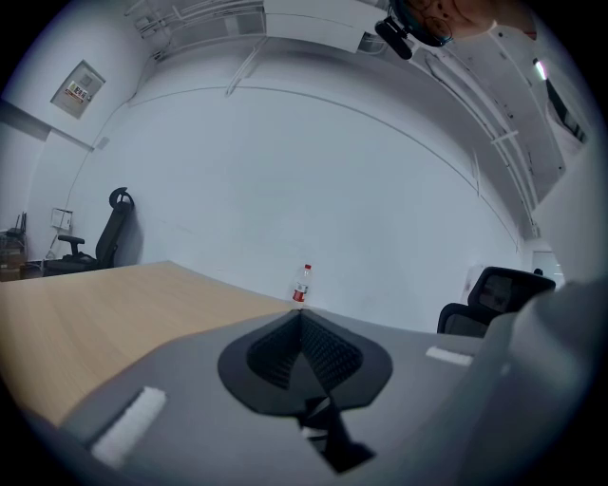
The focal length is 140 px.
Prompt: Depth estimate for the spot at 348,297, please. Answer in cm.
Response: around 78.0 centimetres

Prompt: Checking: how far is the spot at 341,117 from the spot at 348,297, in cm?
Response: around 120.8 centimetres

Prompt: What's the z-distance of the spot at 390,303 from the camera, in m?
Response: around 0.803 metres

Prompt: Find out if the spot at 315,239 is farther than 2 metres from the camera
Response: no

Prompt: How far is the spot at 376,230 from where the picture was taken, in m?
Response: around 0.802 metres

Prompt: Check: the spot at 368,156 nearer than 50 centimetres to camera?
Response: no

